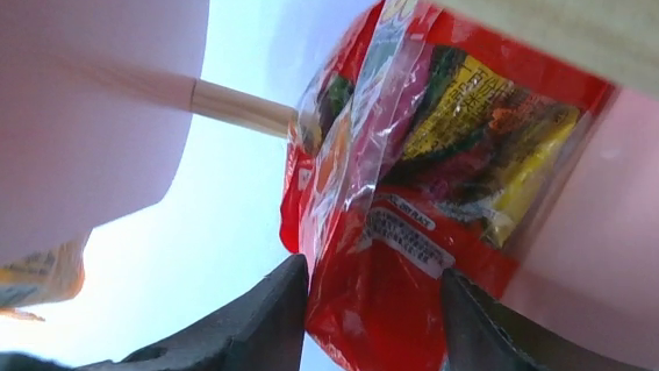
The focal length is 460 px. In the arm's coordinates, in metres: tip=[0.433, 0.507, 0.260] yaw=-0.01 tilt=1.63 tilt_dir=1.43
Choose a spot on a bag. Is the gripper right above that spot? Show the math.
Bag: pixel (435, 126)
Going straight down, the gripper lands at: (371, 277)
Error right in the image ≈ 0.045 m
Error up in the image ≈ 0.028 m
Image right, in the arm's axes = (cos(yaw), sin(yaw)) = (cos(-0.01), sin(-0.01)) = (1.000, -0.010)
Image up, in the arm's axes = (-sin(yaw), cos(yaw)) = (0.010, 1.000)
Move = error right · image right + error up · image up = 0.045 · (1.000, -0.010) + 0.028 · (0.010, 1.000) = (0.045, 0.028) m
Target = tip + move = (0.433, 0.507) + (0.045, 0.028) = (0.478, 0.535) m
Length of the move = √(0.045² + 0.028²) = 0.053 m
Lined up (within 0.02 m)? 0.053 ≥ 0.02, so no
